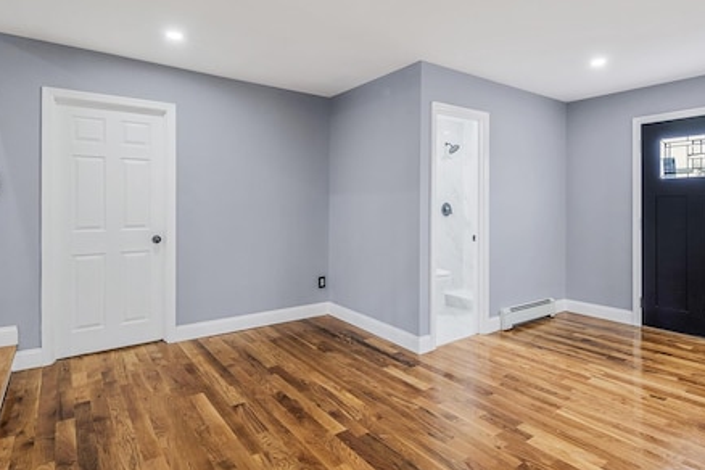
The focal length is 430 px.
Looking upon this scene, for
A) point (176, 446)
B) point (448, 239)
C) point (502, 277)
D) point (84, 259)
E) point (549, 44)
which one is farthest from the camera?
point (448, 239)

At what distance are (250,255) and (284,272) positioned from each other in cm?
43

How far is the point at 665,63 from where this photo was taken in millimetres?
3415

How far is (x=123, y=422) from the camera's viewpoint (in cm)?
266

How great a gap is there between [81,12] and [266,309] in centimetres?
296

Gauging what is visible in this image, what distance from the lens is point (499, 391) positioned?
2.94 m

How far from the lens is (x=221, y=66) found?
3809 mm

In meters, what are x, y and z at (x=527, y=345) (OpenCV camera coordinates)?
(1.57, 0.97, 3.83)

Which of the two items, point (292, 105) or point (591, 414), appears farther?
point (292, 105)

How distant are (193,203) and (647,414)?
12.6 ft

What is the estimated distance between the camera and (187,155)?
3.99m

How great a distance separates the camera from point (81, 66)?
3.46 m

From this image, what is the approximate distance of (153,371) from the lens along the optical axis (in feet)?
11.2

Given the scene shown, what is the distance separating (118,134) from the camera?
3.71 metres

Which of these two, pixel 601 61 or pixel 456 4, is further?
pixel 601 61

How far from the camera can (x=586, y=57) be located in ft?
10.9

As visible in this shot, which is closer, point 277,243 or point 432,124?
point 432,124

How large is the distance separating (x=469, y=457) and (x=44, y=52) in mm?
4028

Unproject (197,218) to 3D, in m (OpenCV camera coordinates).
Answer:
(-1.44, -0.18, 4.09)

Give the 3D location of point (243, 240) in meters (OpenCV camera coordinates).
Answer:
(-1.07, 0.04, 4.37)

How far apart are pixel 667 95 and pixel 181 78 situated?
4666 millimetres

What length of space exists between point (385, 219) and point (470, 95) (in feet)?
4.70

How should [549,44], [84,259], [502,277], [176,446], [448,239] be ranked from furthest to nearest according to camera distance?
[448,239], [502,277], [84,259], [549,44], [176,446]
